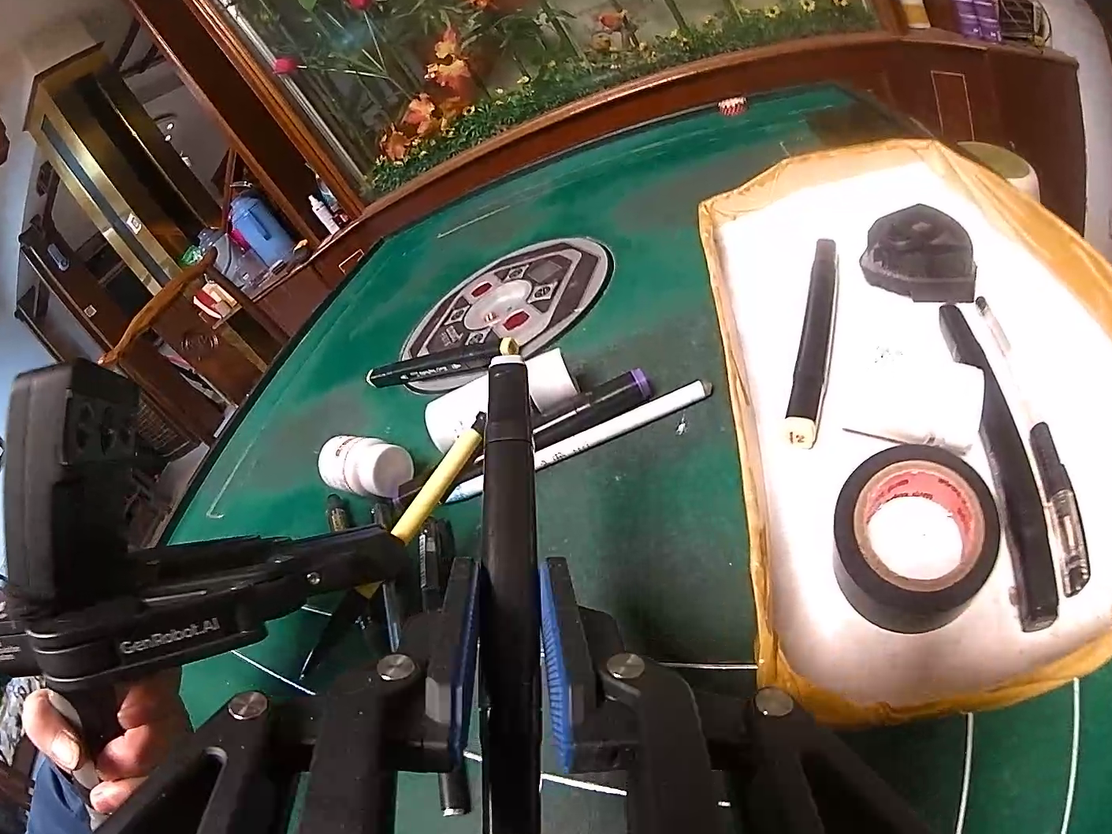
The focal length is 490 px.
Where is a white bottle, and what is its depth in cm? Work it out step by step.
Pixel: (365, 466)
Opposite edges: (363, 495), (369, 438)
Span in the image = sqrt((369 - 363)^2 + (495 - 438)^2) = 57 px
Real span ≈ 3.3 cm
Distance = focal length * real span / span in the image = 490 * 3.3 / 57 = 28.4 cm
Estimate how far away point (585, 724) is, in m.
0.068
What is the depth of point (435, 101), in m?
1.175
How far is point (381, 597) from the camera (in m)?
0.224
